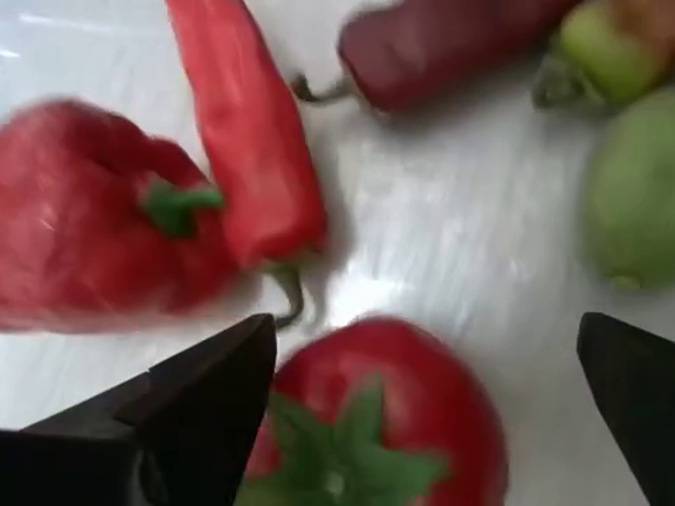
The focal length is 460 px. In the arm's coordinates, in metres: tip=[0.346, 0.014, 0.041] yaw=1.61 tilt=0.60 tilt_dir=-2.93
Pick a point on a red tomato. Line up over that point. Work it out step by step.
Red tomato: pixel (373, 420)
Spot straight below the gripper: (428, 337)
Gap right in the picture ≈ -0.012 m
Gap up in the picture ≈ -0.019 m
Picture right, in the arm's axes = (cos(yaw), sin(yaw)) = (cos(1.61), sin(1.61)) = (-0.039, 0.999)
Picture up, in the arm's axes = (-sin(yaw), cos(yaw)) = (-0.999, -0.039)
Move = gap right · picture right + gap up · picture up = -0.012 · (-0.039, 0.999) + (-0.019) · (-0.999, -0.039) = (0.019, -0.011) m
New position = tip + move = (0.346, 0.014) + (0.019, -0.011) = (0.365, 0.003) m
Distance to move = √(0.019² + (-0.011)²) = 0.022 m
Already lined up (within 0.02 m)? 0.022 ≥ 0.02, so no
